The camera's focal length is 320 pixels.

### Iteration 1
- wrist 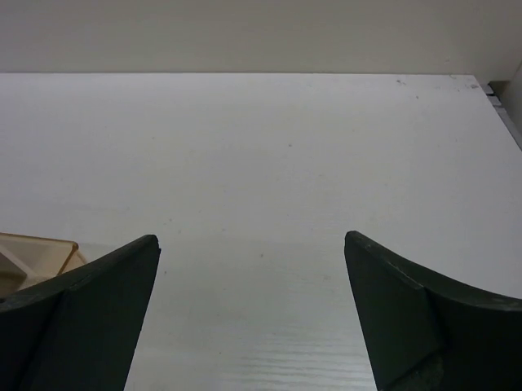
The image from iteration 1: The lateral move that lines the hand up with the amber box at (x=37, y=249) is 19 centimeters to the left.

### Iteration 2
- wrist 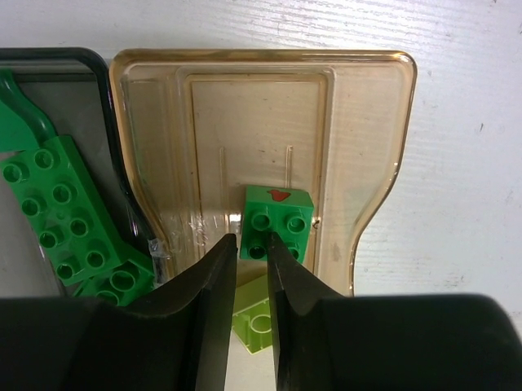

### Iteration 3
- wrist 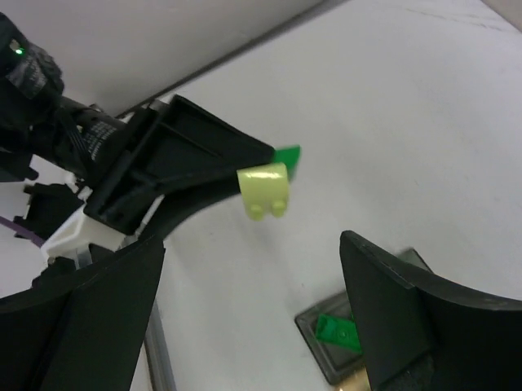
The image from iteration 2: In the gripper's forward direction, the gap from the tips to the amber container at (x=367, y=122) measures 4 centimeters.
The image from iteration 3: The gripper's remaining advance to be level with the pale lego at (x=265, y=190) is 6 centimeters.
